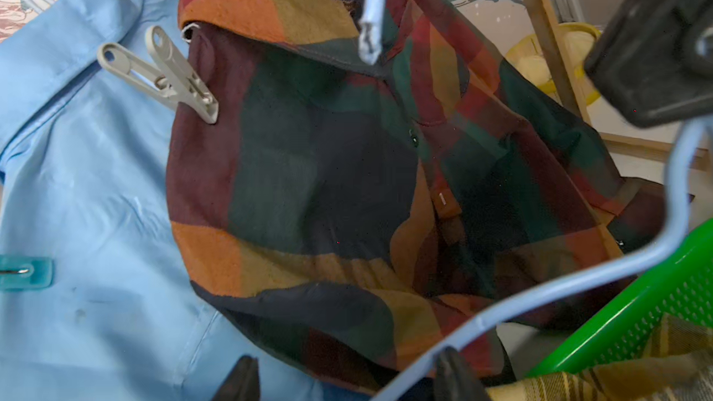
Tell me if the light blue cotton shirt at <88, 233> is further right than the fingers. no
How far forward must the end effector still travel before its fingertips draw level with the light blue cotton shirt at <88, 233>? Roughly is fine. 9 centimeters
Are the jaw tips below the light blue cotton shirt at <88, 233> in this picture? yes
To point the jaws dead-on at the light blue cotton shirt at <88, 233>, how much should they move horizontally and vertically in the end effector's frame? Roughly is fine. 13 centimeters left, 3 centimeters down
